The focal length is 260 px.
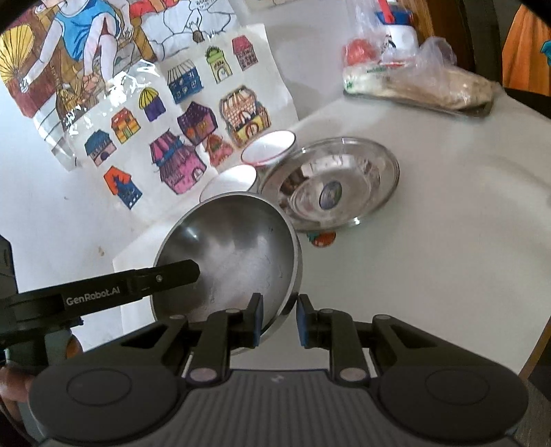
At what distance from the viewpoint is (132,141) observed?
346 millimetres

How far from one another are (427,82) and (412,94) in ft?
0.14

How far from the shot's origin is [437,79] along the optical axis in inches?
11.97

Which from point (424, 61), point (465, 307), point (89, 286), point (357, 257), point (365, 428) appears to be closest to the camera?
point (365, 428)

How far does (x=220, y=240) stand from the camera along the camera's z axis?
0.638ft

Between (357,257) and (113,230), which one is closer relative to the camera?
(357,257)

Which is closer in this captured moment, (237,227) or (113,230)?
(237,227)

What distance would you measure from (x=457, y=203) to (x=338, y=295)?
6.49 inches

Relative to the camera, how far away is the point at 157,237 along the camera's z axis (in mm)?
400

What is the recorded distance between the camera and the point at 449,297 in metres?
0.17

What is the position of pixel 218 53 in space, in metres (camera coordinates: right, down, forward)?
(-0.103, -0.315, 0.339)

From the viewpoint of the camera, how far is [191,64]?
329 millimetres

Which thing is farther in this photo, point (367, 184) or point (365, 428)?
point (367, 184)

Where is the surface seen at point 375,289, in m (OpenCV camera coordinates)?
(0.085, 0.045, 0.211)

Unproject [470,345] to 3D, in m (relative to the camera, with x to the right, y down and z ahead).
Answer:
(0.148, 0.083, 0.143)

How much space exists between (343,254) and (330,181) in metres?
0.11

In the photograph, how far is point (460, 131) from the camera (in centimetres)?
28.6

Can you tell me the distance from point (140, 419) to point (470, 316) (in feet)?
0.72

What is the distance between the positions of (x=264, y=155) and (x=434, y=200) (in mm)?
250

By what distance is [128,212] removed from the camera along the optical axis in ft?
1.32

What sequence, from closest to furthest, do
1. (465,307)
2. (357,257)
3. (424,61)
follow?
(465,307), (357,257), (424,61)

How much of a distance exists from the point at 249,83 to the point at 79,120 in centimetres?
30.5

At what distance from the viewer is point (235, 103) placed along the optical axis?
1.334 feet
